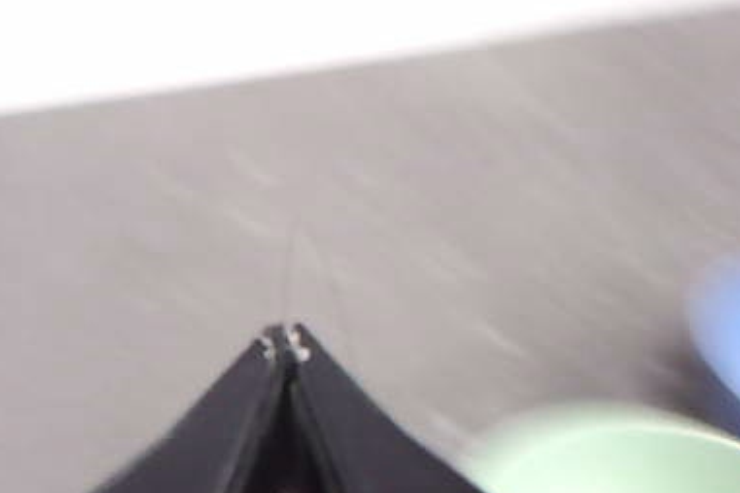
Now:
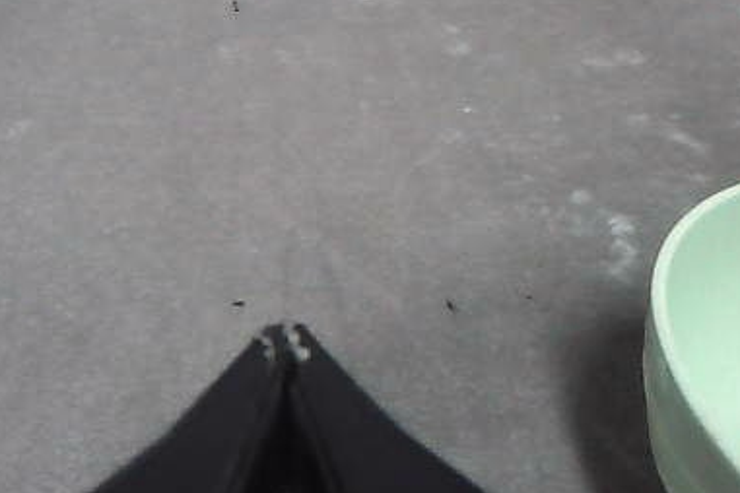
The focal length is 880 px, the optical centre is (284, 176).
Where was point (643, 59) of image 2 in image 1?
[486, 260]
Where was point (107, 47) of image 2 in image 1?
[50, 310]
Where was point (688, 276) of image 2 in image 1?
out of view
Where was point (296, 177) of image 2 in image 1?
hidden
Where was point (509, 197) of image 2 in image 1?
hidden
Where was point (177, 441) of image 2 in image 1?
on the gripper
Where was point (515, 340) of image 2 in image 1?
out of view
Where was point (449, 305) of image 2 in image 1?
out of view
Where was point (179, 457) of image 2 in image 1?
on the gripper
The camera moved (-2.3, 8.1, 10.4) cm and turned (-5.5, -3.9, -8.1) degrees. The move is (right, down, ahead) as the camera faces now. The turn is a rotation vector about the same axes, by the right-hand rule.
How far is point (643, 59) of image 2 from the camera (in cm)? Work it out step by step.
Same point in image 1: (486, 260)
Lens distortion: small
With the camera's turn undone = (486, 260) rotated by (5.5, 3.9, 8.1) degrees = (540, 208)
Parallax in y = 208 - 59 = 149 px
Pixels from centre = 208 - 176 = 32 px
Depth = (focal length × move down - pixels from centre × move ahead) / parallax = (880 × 8.1 - 32 × 10.4) / 149 = (7128 - 332.8) / 149 = 6795.2 / 149 = 45.6 cm
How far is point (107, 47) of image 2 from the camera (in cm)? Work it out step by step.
Same point in image 1: (50, 310)
Lens distortion: small
With the camera's turn undone = (50, 310) rotated by (5.5, 3.9, 8.1) degrees = (104, 194)
Parallax in y = 194 - 47 = 147 px
Pixels from centre = 194 - 176 = 18 px
Depth = (focal length × move down - pixels from centre × move ahead) / parallax = (880 × 8.1 - 18 × 10.4) / 147 = (7128 - 187.2) / 147 = 6940.8 / 147 = 47.2 cm
